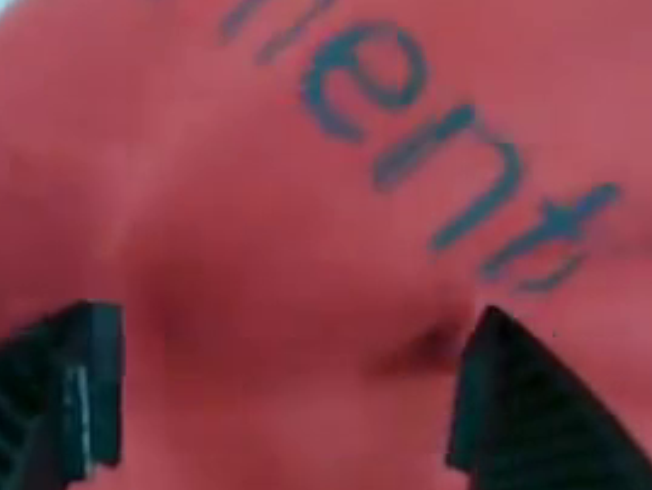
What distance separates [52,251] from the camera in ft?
0.43

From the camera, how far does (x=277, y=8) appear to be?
118 millimetres

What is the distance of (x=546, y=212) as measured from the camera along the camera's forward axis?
0.14 m

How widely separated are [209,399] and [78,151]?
42mm

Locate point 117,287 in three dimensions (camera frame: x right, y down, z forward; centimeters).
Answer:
(-2.6, 0.5, 13.6)

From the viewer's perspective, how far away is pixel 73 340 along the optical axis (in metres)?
0.12

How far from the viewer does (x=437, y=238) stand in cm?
13.9

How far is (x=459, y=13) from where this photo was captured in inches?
4.82

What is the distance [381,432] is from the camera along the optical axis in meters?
0.16

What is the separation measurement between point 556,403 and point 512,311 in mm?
32

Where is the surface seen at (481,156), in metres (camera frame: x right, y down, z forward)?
(0.018, -0.011, 0.133)

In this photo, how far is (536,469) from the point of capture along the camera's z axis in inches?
4.17

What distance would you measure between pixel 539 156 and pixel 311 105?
0.03m

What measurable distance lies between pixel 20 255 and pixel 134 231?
0.047 feet

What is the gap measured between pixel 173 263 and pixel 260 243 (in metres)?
0.01

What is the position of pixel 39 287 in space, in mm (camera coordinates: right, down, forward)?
(-35, 5, 132)

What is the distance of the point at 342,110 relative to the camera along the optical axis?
127 millimetres

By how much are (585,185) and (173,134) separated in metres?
0.05
